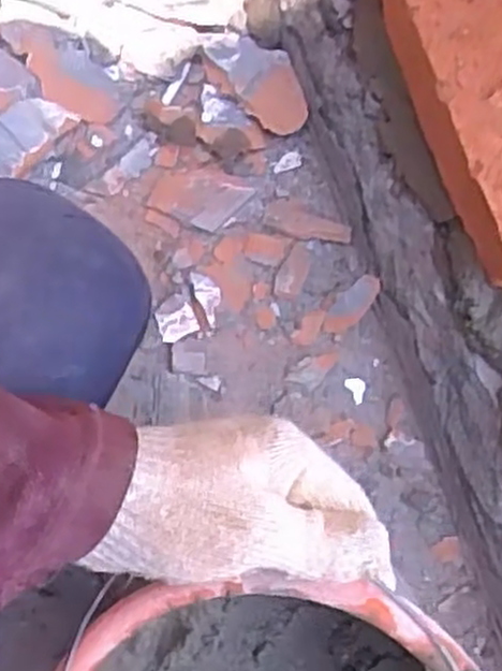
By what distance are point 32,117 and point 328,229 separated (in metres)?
0.22

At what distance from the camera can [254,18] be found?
618 mm

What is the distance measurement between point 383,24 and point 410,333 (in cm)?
18.7

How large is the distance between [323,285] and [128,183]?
0.522ft

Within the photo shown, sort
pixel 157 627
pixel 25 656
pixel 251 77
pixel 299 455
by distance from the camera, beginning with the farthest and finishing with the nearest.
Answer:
1. pixel 251 77
2. pixel 25 656
3. pixel 157 627
4. pixel 299 455

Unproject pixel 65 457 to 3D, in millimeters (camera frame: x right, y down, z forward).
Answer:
(-67, 44, 299)

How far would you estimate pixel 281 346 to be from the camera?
1.960 ft

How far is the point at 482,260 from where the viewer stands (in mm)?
479

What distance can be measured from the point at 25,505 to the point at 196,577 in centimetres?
6.9

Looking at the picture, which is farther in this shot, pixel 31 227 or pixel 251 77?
pixel 251 77

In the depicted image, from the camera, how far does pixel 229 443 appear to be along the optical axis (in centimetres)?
32.6

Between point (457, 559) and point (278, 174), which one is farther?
point (278, 174)

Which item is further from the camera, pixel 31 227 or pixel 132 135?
pixel 132 135

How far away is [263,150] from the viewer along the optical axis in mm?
626

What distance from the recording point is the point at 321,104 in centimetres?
59.0

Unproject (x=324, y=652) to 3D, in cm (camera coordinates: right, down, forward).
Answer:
(4.2, 18.0, 47.4)

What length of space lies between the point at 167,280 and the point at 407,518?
0.770 feet

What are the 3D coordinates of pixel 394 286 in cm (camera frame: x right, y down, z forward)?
(9.4, -3.2, 57.1)

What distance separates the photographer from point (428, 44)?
0.46 metres

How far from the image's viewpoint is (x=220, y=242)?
60.7 cm

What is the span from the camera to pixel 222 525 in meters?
0.31

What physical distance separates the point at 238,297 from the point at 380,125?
149mm

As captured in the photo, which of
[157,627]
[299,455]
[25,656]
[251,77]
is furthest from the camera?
[251,77]
